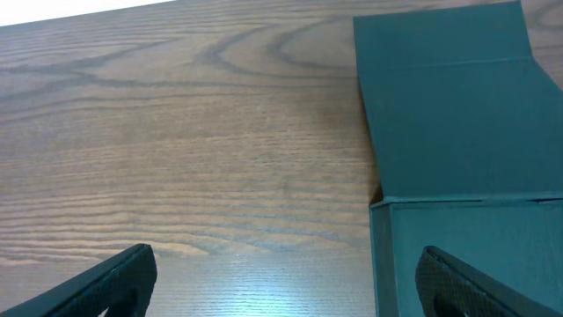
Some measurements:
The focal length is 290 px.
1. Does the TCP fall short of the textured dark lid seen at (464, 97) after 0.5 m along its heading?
nope
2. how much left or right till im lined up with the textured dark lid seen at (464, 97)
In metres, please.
right by 0.200 m
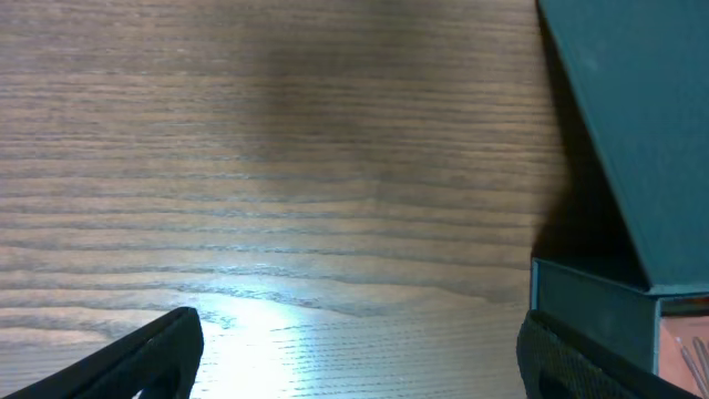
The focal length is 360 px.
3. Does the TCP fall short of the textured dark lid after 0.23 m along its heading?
nope
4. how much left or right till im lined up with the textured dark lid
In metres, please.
right by 0.161 m
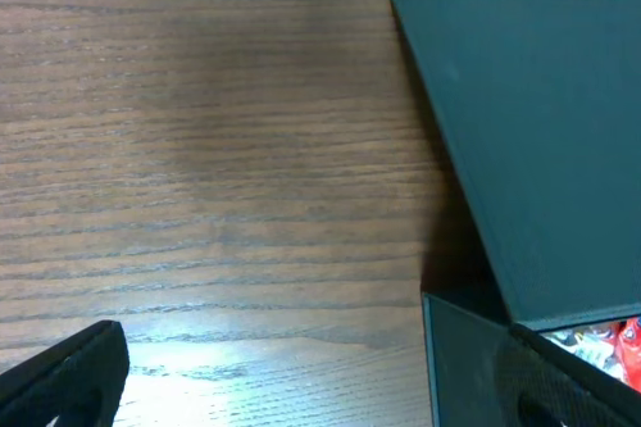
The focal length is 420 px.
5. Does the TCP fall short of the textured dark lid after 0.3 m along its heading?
nope
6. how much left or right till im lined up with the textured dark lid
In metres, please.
right by 0.139 m
